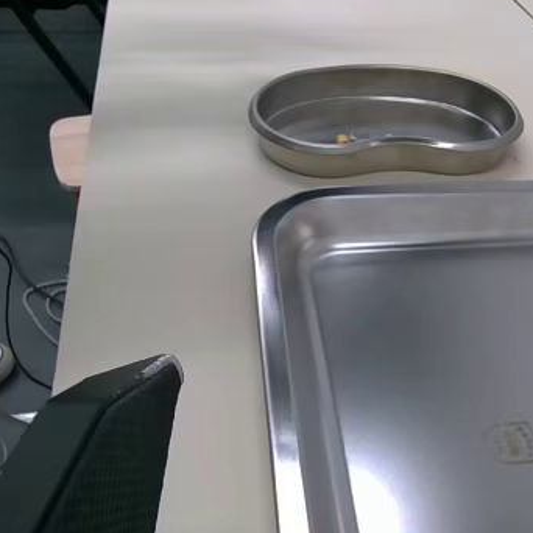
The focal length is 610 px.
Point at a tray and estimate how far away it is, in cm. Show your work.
Location: (349, 120)
Edge pixels: (251, 123), (521, 117)
Apparent size = sqrt((521 - 251)^2 + (123 - 117)^2) = 270 px
Actual size: about 17.1 cm
Depth = focal length * actual size / apparent size = 610 * 17.1 / 270 = 38.6 cm
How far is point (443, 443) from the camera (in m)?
0.25
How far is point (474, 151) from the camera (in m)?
0.36
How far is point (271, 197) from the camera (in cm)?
35.5
